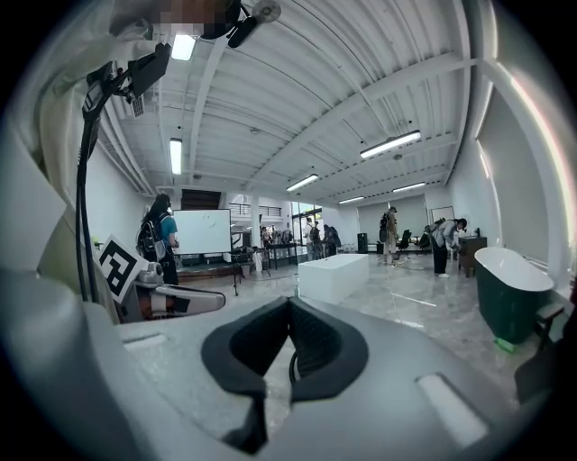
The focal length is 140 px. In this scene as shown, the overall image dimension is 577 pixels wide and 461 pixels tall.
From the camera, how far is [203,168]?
9.749 ft

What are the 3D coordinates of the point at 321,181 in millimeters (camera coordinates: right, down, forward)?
(1035, -1568, 4284)

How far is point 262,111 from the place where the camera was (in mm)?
1644

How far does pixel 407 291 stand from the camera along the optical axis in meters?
1.736

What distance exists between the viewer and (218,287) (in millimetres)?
2688

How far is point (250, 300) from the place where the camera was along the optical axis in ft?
6.996

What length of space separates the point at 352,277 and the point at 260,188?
12.973 ft

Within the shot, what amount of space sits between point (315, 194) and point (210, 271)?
4484mm

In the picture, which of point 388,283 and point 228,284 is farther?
point 228,284

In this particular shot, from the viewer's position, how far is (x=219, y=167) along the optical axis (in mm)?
3085

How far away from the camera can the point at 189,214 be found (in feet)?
7.766

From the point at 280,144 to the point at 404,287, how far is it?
364.2 centimetres

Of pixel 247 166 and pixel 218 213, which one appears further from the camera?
pixel 247 166

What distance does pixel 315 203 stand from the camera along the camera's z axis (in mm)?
5308

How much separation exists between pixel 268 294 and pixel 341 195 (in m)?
4.706

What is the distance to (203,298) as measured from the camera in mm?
167

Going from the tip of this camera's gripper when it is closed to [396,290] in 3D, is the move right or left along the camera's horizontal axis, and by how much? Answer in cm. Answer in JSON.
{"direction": "right", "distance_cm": 185.7}

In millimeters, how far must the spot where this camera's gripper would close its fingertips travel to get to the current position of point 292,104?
2379

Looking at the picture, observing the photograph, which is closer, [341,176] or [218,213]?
[218,213]

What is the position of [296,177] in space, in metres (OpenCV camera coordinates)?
(0.188, -1.600, 4.090)

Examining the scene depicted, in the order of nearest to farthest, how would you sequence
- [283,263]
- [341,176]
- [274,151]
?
[274,151] → [341,176] → [283,263]

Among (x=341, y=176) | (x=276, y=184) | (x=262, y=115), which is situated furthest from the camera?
(x=276, y=184)

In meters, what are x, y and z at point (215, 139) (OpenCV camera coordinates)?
(-1.410, -1.684, 2.073)

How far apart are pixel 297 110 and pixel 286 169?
1.902 metres

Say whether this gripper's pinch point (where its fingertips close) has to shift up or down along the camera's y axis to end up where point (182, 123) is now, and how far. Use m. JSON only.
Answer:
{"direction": "up", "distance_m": 1.750}

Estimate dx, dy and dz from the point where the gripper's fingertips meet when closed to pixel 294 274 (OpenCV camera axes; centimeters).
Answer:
(12.8, 127.4, 370.2)

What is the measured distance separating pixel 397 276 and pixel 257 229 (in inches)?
165.01
